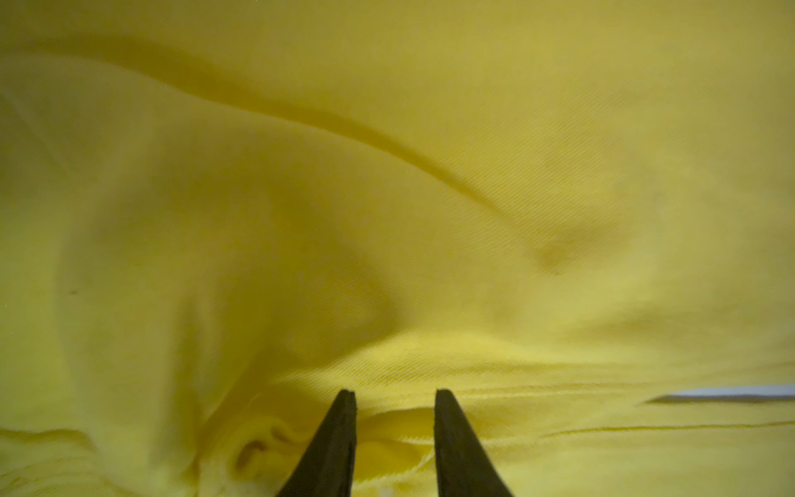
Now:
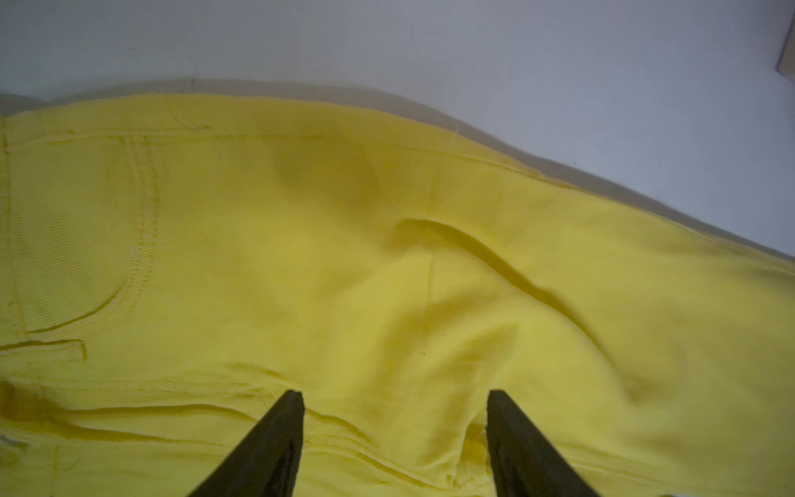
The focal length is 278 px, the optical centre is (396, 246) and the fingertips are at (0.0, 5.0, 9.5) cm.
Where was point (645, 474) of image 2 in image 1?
[608, 380]
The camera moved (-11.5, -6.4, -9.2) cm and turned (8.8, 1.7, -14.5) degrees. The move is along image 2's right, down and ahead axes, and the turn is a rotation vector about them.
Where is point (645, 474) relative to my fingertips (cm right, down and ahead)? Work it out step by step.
Same point in image 1: (608, 380)
Lens distortion: small
With the camera's turn undone = (608, 380) rotated by (-8.8, -1.7, 14.5) degrees = (568, 488)
Shift in x = 568 - 645 = -77 px
Pixels from centre = 568 - 396 = 172 px
Depth = (focal length · move right - pixels from centre · move ahead) / shift = (278 · (-11.5) - 172 · (-9.2)) / (-77) = (-3197 - (-1582.4)) / (-77) = -1614.6 / (-77) = 21.0 cm
Right of the camera ≈ 18.9 cm
Down from the camera ≈ 16.2 cm
From the fingertips = (right, down, depth) - fingertips = (18.9, 16.2, 21.0) - (0.0, 5.0, 9.5) = (18.9, 11.2, 11.5) cm
Between the fingers? no
